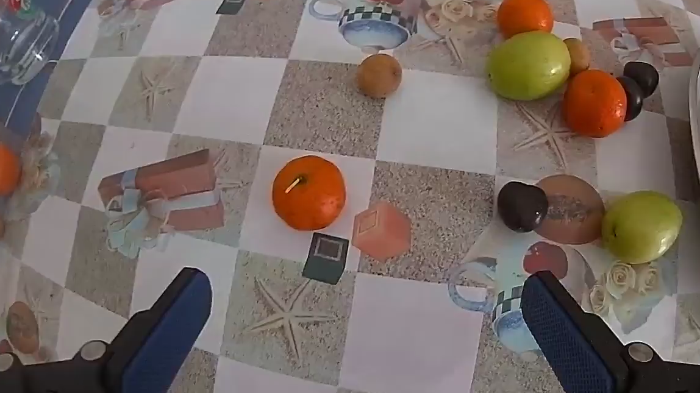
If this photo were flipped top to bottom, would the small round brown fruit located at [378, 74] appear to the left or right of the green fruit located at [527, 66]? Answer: left
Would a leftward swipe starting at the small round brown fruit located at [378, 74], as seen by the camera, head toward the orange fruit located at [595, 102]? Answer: no
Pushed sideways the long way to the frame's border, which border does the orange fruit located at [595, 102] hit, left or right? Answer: left
